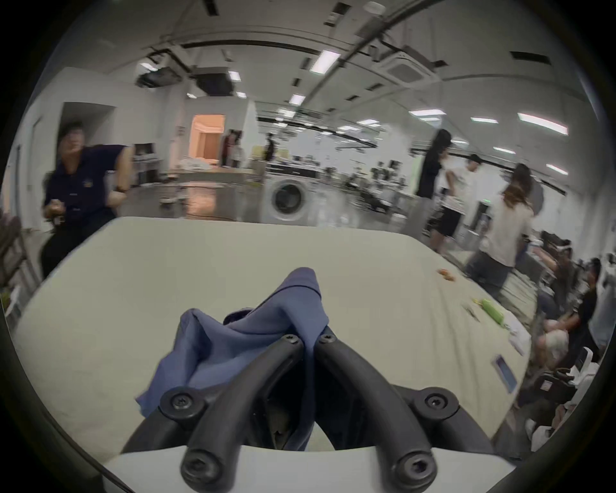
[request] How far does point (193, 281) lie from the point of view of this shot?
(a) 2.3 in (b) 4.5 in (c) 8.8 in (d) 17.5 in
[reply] d
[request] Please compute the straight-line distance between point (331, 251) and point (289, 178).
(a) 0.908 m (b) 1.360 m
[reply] b
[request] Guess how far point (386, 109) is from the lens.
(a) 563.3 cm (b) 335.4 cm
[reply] a
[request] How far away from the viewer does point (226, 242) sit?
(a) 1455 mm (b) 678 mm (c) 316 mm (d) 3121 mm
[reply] b
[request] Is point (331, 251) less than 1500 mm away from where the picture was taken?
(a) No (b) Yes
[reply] b
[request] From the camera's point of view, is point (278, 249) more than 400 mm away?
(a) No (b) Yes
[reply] b
